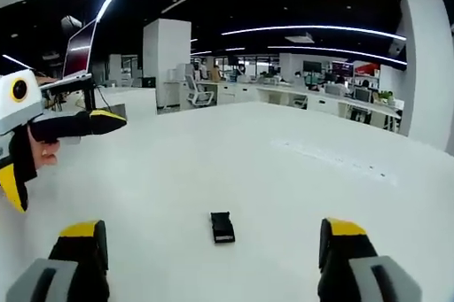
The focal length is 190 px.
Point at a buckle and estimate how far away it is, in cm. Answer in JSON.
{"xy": [222, 227], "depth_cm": 16.9}
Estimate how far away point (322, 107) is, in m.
1.870
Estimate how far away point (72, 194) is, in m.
0.204
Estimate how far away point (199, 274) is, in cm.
12.2
